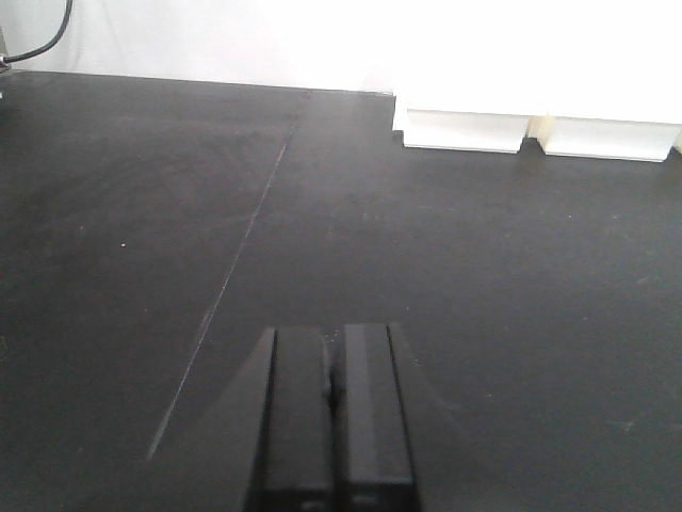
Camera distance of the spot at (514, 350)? The depth is 33.4 cm.
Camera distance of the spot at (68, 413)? The depth is 28.4 cm.
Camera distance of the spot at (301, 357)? The depth is 9.8 cm.
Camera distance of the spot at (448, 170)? The depth is 55.6 cm.
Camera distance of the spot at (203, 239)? The depth is 43.0 cm.
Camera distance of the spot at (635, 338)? The depth is 34.8 cm.
